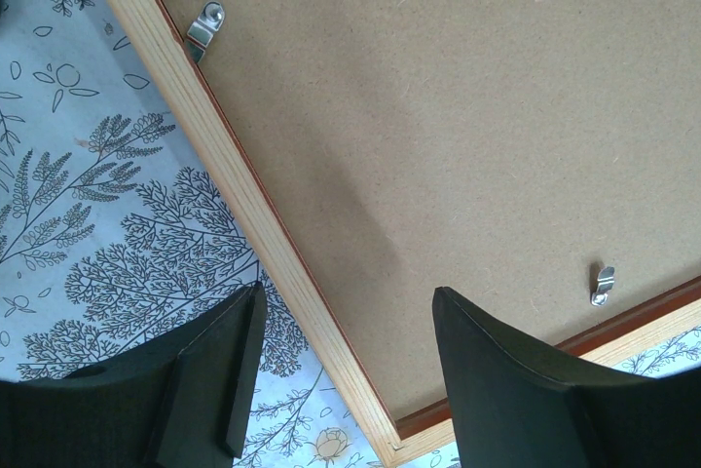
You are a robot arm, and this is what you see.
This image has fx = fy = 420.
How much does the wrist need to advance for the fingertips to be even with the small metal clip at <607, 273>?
30 millimeters along the approach axis.
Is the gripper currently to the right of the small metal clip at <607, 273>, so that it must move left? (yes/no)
No.
